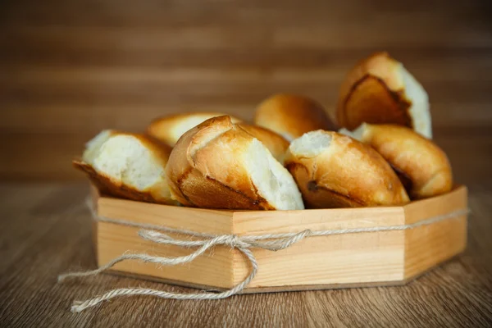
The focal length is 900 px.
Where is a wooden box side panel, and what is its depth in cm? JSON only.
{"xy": [325, 248], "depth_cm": 60.3}
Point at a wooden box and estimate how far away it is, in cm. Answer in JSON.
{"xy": [292, 261], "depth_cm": 60.0}
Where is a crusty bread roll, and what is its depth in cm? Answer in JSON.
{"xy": [228, 170], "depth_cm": 58.0}
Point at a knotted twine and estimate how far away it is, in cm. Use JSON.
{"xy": [212, 243], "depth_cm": 57.8}
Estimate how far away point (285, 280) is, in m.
0.602
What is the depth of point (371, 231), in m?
0.607
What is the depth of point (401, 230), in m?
0.614
